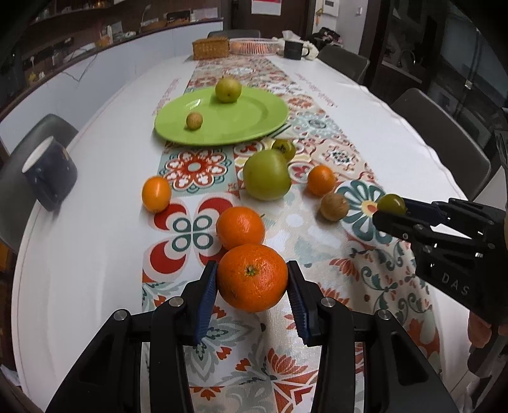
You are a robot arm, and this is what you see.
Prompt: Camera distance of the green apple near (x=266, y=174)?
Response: about 16.8 cm

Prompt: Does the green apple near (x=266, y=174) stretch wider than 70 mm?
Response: no

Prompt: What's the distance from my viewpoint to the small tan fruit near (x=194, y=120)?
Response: about 25.2 cm

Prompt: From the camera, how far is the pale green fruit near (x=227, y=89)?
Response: about 29.3 cm

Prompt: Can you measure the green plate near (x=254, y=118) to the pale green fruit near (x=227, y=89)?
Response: about 8.0 cm

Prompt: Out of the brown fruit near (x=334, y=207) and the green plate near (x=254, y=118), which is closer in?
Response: the brown fruit

